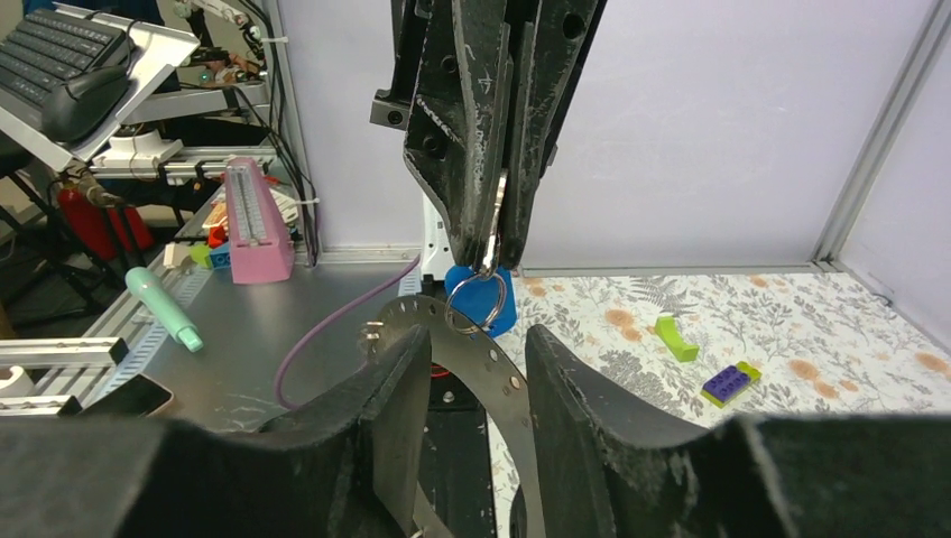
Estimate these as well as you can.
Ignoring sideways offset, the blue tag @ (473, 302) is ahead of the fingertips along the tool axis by 1.3 cm.
